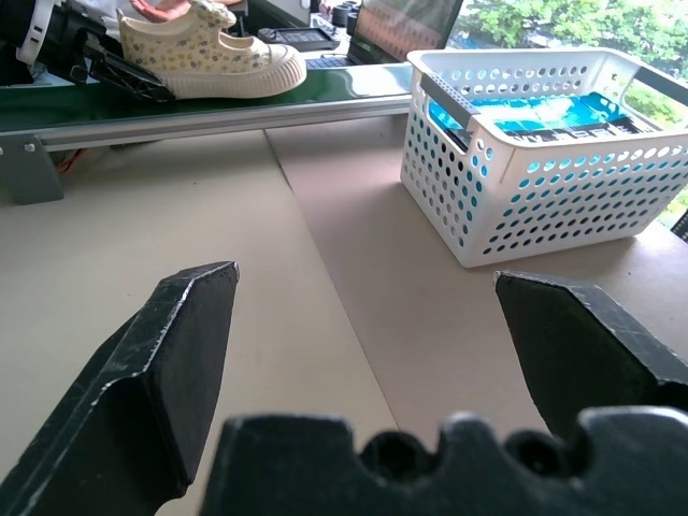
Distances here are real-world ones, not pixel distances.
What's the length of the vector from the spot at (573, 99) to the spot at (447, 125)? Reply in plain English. 0.186 m
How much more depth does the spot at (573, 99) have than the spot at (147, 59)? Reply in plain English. by 0.070 m
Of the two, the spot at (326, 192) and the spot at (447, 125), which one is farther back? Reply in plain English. That's the spot at (326, 192).
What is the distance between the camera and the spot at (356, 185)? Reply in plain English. Maybe 0.448 m.
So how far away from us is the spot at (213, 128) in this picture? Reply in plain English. Depth: 0.403 m.
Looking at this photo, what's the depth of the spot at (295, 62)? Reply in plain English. About 0.426 m.
